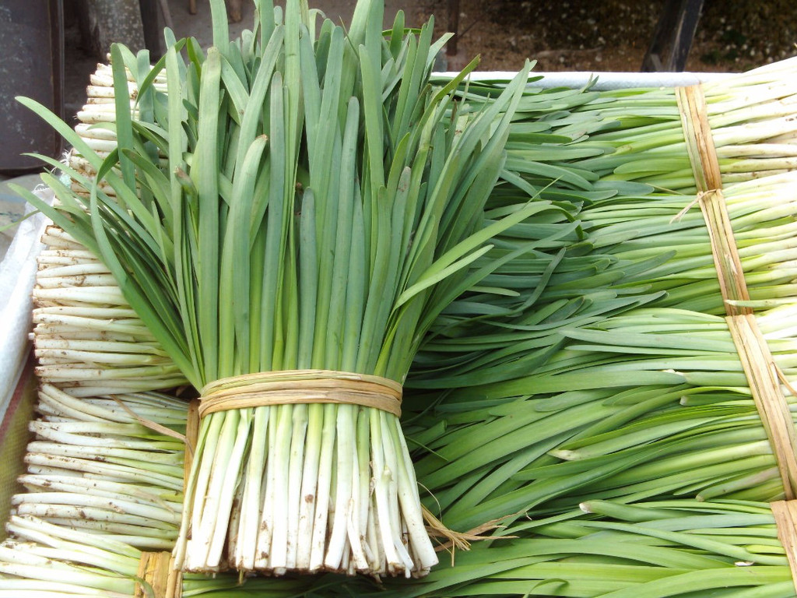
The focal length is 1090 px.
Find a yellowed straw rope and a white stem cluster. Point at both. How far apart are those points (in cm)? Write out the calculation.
Yellowed straw rope: at (301, 391), depth ≈ 59.9 cm
White stem cluster: at (304, 494), depth ≈ 57.9 cm
Difference in the image plane ≈ 5.4 cm
Depth difference = 59.9 − 57.9 = 2.0 cm
Straight-line distance = √(difference in the image plane² + depth difference²) = √(5.4² + 2.0²) = 5.8 cm
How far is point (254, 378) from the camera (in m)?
0.60
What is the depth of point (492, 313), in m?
0.68
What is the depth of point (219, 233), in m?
0.62
